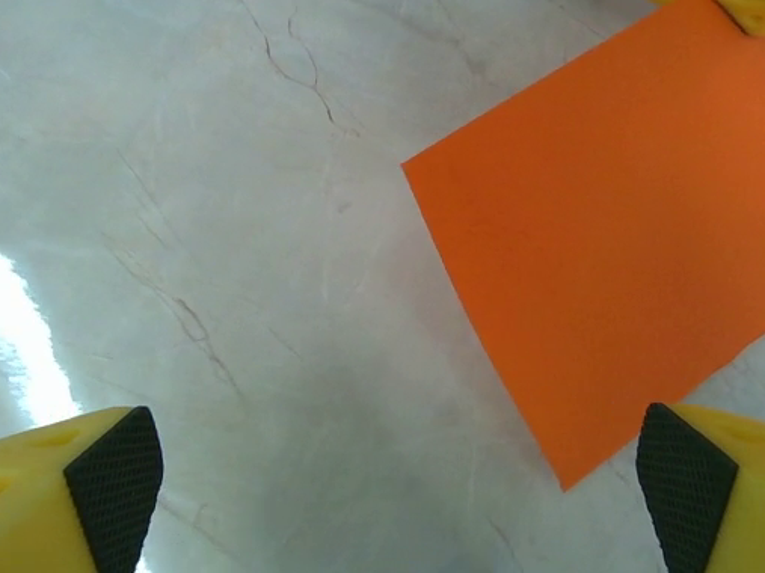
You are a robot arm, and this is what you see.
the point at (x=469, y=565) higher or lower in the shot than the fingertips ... lower
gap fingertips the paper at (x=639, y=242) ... 8 centimetres
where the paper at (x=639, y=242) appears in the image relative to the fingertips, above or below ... above
